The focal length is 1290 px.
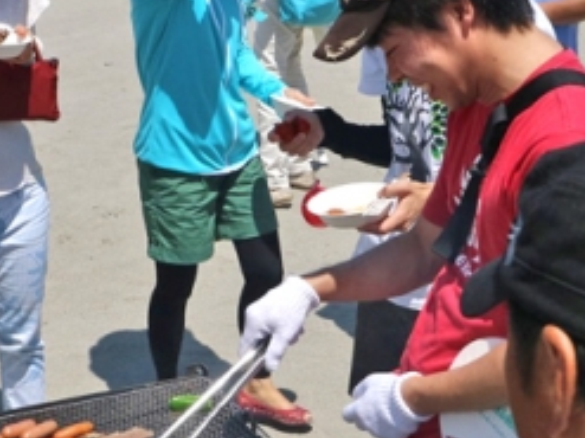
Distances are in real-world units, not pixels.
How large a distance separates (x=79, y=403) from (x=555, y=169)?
2307mm

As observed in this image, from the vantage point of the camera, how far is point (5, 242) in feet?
14.4

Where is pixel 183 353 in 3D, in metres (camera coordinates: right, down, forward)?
(-0.49, 0.61, 5.79)

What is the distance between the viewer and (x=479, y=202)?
265 centimetres

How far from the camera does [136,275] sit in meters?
6.68

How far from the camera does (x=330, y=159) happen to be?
800cm

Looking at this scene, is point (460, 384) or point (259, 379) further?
point (259, 379)

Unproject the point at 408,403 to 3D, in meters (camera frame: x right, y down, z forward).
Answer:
(0.24, 0.38, 2.66)

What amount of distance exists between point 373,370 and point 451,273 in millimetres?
1226

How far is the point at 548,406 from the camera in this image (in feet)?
4.26

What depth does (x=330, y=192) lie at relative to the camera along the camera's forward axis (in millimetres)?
3934

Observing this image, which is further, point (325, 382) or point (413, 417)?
point (325, 382)

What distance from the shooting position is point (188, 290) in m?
4.92

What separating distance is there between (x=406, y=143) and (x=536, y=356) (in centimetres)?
274

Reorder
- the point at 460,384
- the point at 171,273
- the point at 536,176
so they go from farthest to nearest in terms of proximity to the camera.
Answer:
the point at 171,273
the point at 460,384
the point at 536,176

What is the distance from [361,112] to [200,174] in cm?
430

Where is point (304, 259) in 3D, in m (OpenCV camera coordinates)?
(0.06, 0.21, 6.71)

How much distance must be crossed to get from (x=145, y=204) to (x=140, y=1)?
77cm

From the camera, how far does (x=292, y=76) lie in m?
7.98

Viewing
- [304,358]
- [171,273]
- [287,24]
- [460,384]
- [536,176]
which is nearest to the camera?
[536,176]

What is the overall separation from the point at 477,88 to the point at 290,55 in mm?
5197

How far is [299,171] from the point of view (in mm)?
7574

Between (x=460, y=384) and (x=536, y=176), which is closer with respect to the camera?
(x=536, y=176)
